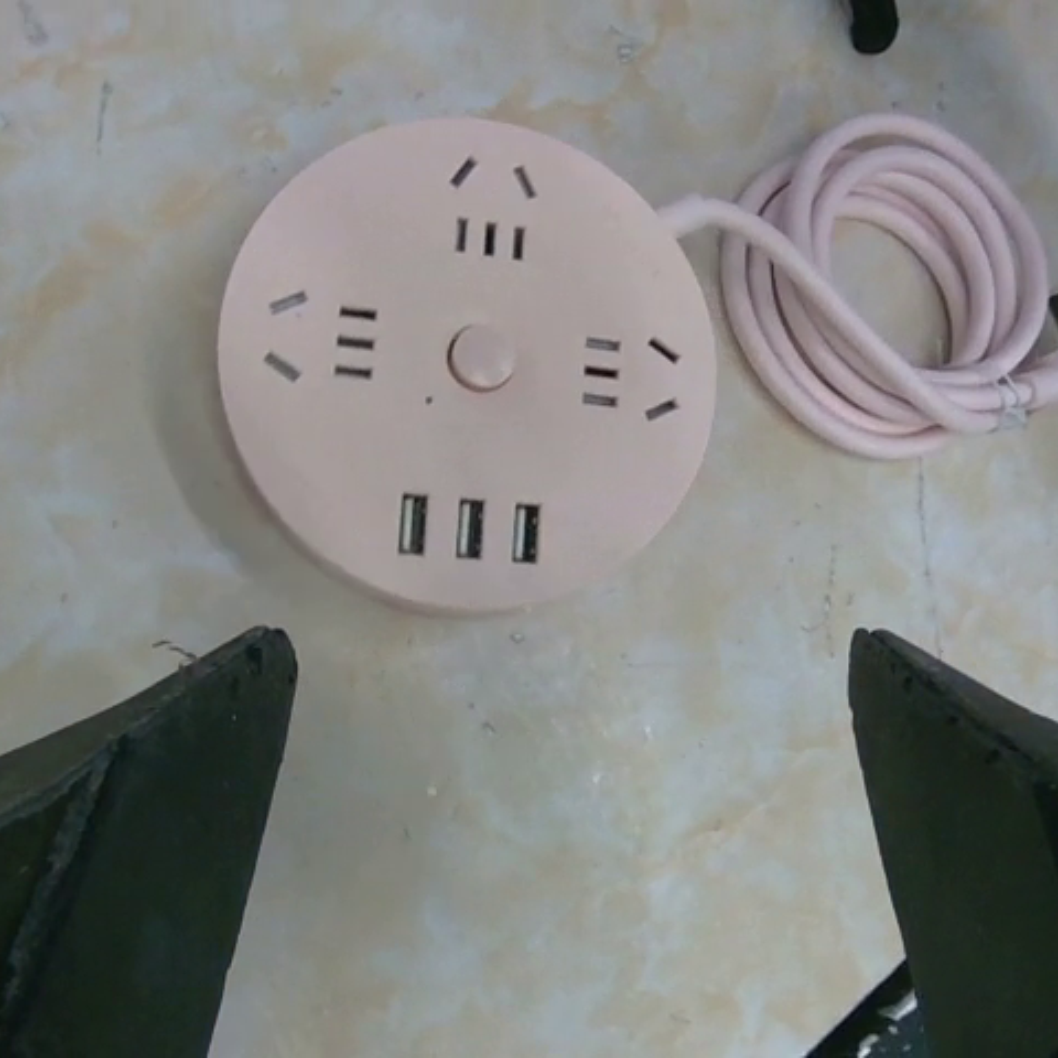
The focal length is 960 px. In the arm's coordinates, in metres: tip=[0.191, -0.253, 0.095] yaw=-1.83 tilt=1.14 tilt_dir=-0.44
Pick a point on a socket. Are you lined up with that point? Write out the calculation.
Socket: at (466, 340)
Spot straight below the gripper: (440, 688)
Error right in the picture ~ -0.007 m, after correcting for the viewing angle (in raw pixels, the point is right of the landing spot)
Error up in the picture ~ 0.070 m
Picture right, in the arm's axes = (cos(yaw), sin(yaw)) = (cos(-1.83), sin(-1.83)) = (-0.256, -0.967)
Picture up, in the arm's axes = (-sin(yaw), cos(yaw)) = (0.967, -0.256)
Move = error right * picture right + error up * picture up = -0.007 * (-0.256, -0.967) + 0.070 * (0.967, -0.256) = (0.069, -0.011) m
New position = tip + move = (0.191, -0.253) + (0.069, -0.011) = (0.260, -0.264) m
Distance to move = sqrt(0.069**2 + (-0.011)**2) = 0.070 m
Lined up (within 0.02 m)? 0.070 >= 0.02, so no
